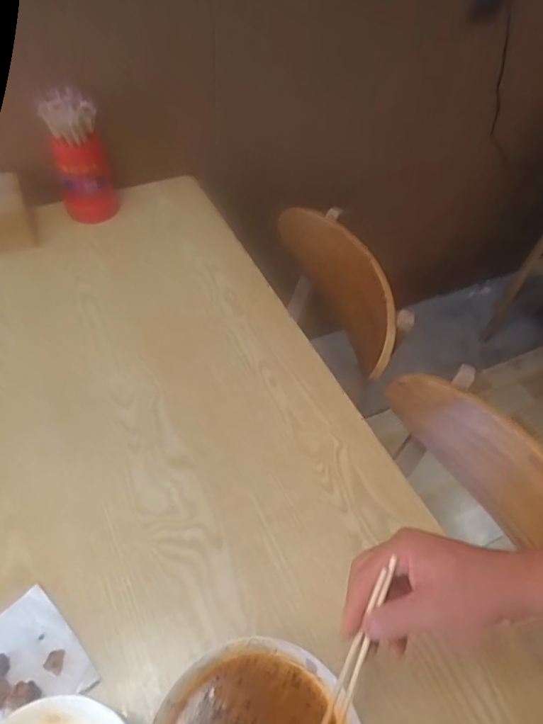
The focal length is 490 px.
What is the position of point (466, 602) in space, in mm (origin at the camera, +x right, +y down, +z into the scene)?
(140, 174, 355)

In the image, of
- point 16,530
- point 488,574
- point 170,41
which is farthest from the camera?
point 170,41

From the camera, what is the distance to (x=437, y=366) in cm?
166.6

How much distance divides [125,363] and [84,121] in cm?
40.2

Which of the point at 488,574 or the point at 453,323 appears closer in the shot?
the point at 488,574

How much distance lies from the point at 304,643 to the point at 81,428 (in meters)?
0.393

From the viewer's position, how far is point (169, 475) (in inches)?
25.21

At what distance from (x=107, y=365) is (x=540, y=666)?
2.170 ft

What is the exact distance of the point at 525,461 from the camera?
721 millimetres

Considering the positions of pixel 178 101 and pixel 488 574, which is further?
pixel 178 101

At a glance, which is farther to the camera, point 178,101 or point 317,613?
point 178,101

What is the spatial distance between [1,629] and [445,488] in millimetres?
1077

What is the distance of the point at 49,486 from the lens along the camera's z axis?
62.0 cm

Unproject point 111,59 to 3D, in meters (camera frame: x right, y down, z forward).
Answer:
(-0.323, -0.611, 0.994)

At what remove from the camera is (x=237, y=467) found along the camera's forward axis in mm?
654

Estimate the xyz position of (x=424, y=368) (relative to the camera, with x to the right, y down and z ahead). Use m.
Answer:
(0.513, 0.020, 1.652)

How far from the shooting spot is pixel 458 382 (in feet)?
2.547

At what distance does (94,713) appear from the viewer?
0.424 m

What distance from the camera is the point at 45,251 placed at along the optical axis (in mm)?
881

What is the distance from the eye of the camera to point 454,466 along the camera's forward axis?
823 mm

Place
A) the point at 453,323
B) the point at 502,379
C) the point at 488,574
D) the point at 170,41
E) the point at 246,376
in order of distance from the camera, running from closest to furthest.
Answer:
the point at 488,574, the point at 246,376, the point at 170,41, the point at 502,379, the point at 453,323

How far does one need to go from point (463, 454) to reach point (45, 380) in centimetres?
66.1

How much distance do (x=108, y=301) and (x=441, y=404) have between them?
56.4 centimetres
